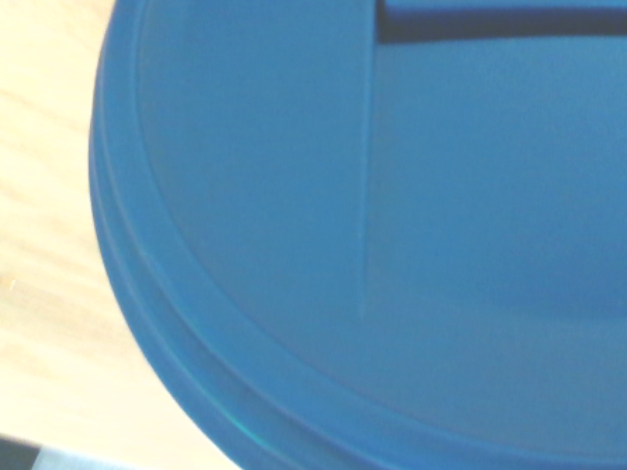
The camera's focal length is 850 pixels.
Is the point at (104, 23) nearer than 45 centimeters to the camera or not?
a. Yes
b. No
a.
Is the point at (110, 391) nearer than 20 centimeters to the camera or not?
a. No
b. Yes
a.
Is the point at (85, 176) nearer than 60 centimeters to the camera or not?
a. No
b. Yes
b.
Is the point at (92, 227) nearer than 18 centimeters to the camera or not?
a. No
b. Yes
a.
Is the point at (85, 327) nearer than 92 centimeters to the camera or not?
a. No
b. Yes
b.
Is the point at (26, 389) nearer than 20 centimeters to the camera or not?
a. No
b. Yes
a.
